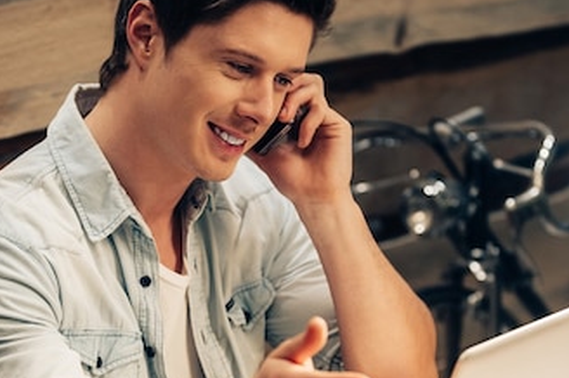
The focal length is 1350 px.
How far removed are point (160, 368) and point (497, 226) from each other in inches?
67.6

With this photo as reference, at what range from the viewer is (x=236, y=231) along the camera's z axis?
2070mm

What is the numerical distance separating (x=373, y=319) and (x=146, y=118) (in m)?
0.44

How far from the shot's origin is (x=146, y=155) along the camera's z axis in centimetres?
192

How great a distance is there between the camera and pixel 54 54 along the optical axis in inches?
93.7

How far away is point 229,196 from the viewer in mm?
2102

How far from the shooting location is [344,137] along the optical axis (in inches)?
82.7

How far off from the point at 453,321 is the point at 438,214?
1.24 ft

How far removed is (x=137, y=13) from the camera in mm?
1889

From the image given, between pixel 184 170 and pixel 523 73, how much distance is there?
5.52 feet

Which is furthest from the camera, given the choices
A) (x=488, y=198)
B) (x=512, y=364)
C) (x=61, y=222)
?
(x=488, y=198)

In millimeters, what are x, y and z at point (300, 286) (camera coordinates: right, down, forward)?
(26, 155, 2133)

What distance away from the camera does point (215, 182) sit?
2059 mm

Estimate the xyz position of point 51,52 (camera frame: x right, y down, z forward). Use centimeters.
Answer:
(-40, -24, 237)

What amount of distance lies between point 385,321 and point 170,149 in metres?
0.40

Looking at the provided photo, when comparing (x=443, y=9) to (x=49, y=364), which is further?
(x=443, y=9)

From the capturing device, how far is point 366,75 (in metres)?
3.02

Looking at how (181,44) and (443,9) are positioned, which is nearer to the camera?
(181,44)

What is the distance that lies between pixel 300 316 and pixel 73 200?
1.50 feet

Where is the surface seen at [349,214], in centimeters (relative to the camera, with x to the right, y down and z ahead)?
(10, 4, 205)

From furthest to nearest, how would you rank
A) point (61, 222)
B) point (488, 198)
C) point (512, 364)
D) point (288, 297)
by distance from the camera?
point (488, 198), point (288, 297), point (61, 222), point (512, 364)

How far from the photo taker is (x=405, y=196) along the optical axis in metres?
2.82

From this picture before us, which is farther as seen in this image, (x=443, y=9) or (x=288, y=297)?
(x=443, y=9)
